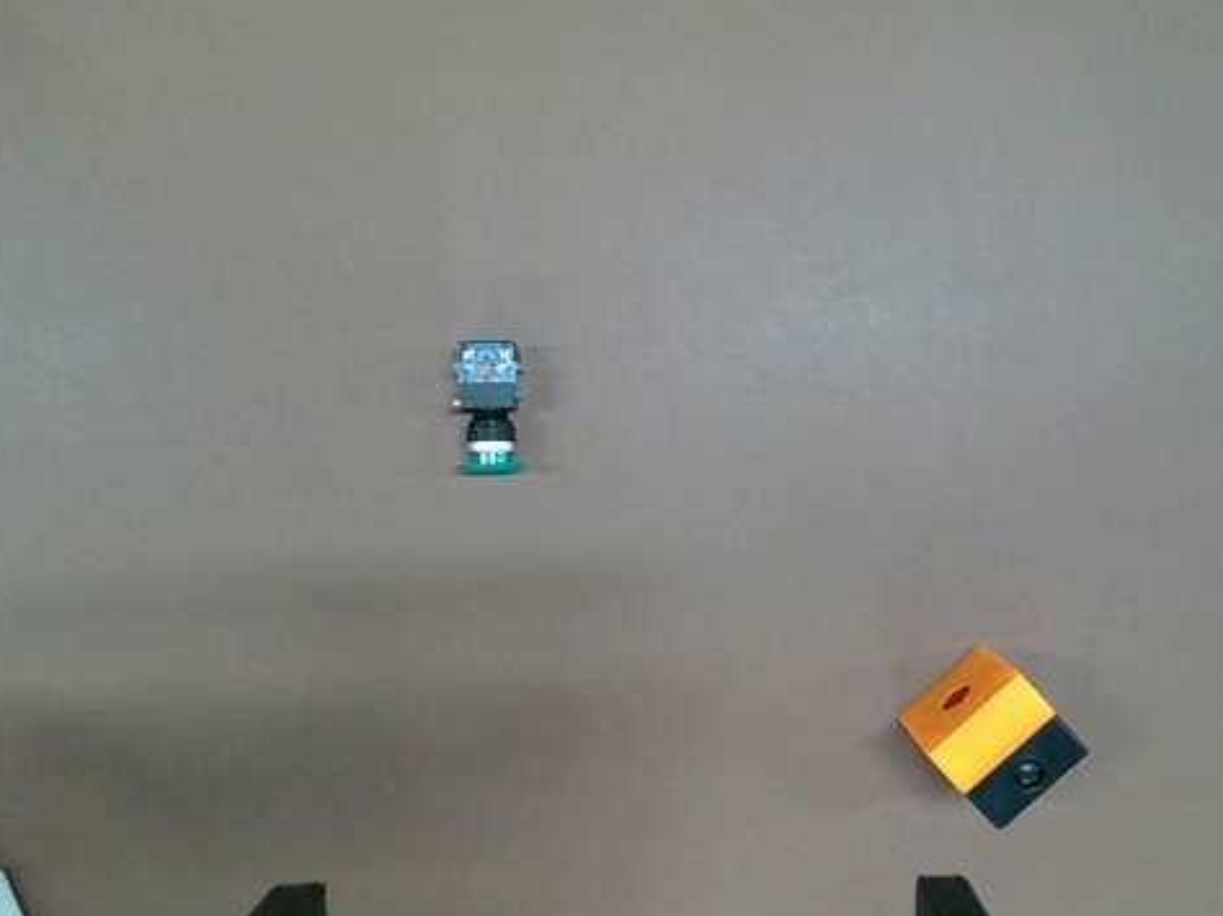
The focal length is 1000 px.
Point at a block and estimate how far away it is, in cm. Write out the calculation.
Position in the image: (984, 723)
Edges: (942, 677), (1043, 791)
Size in the image = √((1043 - 942)² + (791 - 677)²) = 152 px
Real size ≈ 9.2 cm
Depth = focal length × real size / size in the image = 1000 × 9.2 / 152 = 60.5 cm
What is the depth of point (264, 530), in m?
0.625
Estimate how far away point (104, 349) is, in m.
0.609
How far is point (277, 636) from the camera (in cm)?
63.3
